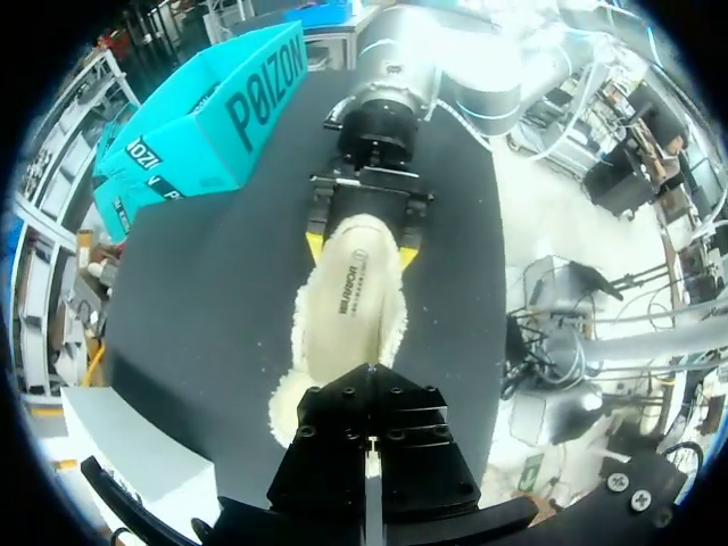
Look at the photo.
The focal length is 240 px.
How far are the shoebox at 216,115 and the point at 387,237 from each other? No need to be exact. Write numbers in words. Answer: twenty-six centimetres
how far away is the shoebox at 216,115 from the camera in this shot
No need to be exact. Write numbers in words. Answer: nineteen centimetres
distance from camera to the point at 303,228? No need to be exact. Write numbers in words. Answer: twenty-nine centimetres
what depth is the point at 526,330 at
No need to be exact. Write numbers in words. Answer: eighty-six centimetres
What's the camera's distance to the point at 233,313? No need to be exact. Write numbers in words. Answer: twenty-six centimetres
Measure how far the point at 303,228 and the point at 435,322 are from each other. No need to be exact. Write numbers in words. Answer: twenty centimetres
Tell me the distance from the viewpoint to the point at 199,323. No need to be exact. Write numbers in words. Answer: twenty-five centimetres
